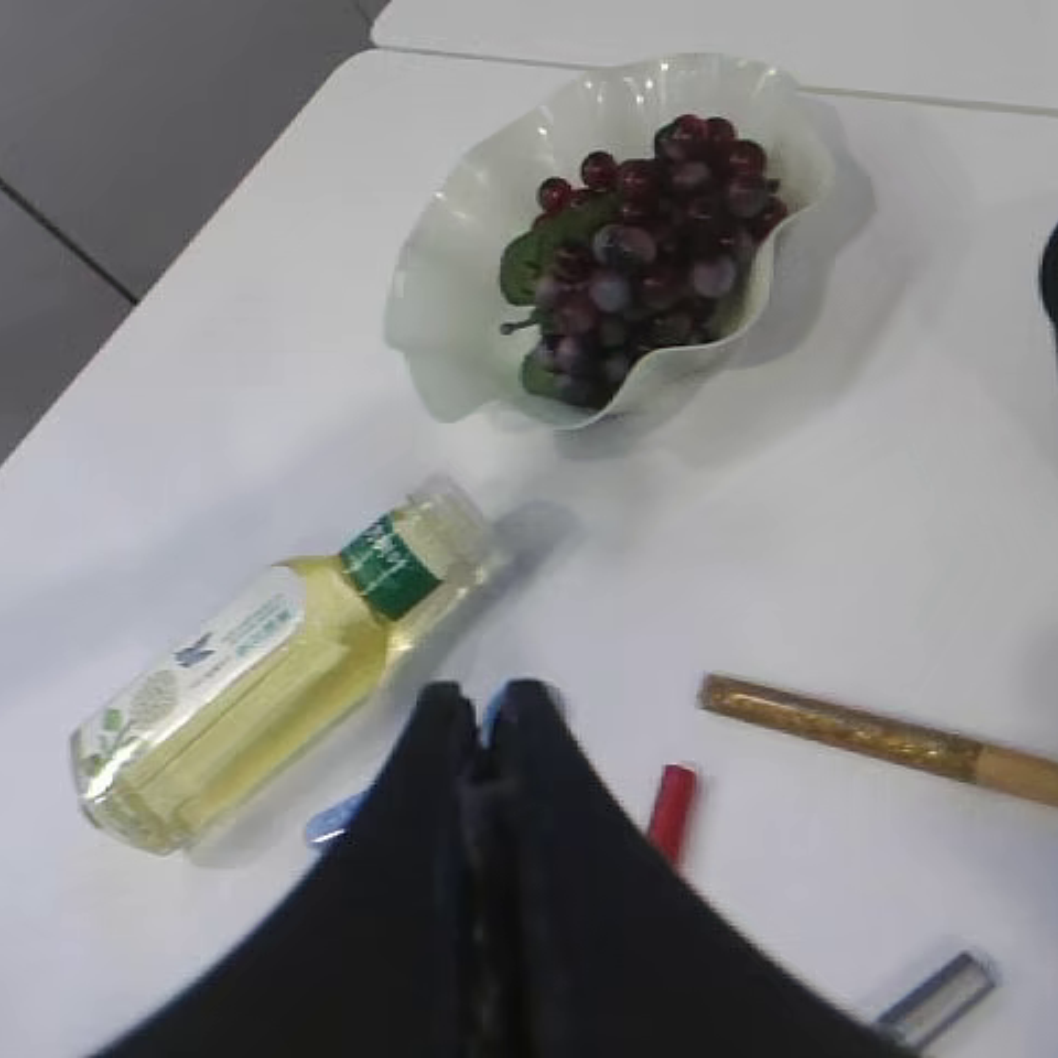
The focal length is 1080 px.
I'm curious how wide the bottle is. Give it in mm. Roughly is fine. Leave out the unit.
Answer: 72
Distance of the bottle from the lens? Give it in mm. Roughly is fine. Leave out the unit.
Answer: 473
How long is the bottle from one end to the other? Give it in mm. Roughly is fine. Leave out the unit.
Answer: 215
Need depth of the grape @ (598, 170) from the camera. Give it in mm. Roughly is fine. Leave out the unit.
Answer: 554
